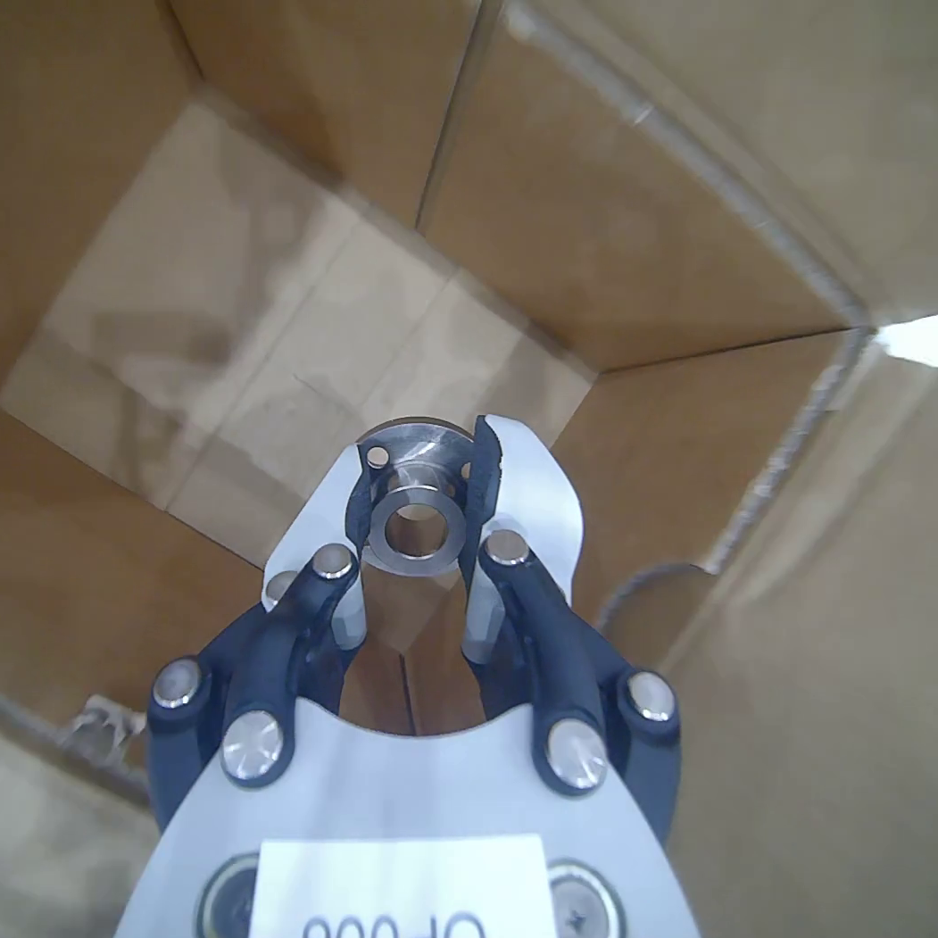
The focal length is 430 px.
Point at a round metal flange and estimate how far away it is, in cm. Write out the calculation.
Location: (414, 460)
Opposite edges: (415, 419), (415, 576)
Apparent size = 576 − 419 = 157 px
Physical size ≈ 4.6 cm
Distance = focal length × physical size ÷ apparent size = 430 × 4.6 ÷ 157 = 12.6 cm
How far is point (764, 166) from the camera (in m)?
0.103
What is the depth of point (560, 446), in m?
0.263
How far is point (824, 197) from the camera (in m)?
0.101
